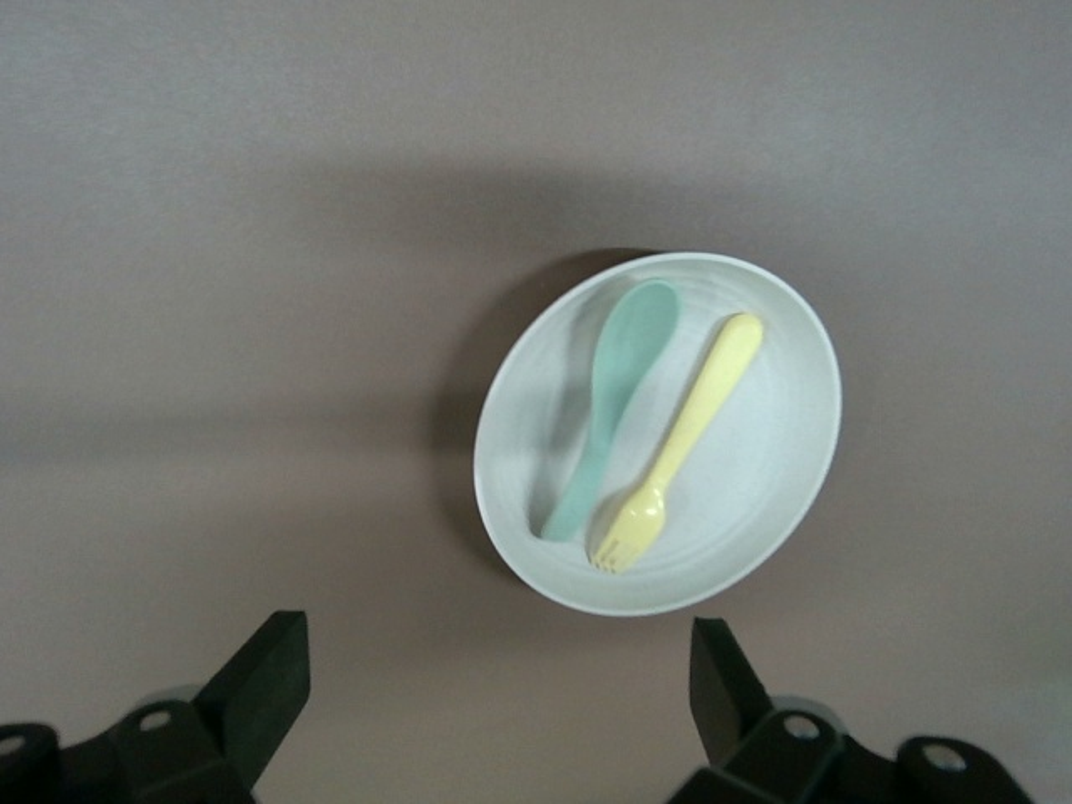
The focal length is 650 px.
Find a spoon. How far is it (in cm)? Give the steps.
Position in the image: (642, 322)
Endpoints: (543, 539), (660, 279)
Size in pixels = sqrt((660 - 543)**2 + (539 - 279)**2) = 285 px
Physical size ~ 15.1 cm
Distance from the camera = focal length * physical size / size in pixels = 650 * 15.1 / 285 = 34.4 cm
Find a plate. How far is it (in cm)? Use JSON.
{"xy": [746, 486], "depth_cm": 38.1}
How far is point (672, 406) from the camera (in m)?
0.35
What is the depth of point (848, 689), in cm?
47.6
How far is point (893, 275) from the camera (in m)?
0.36
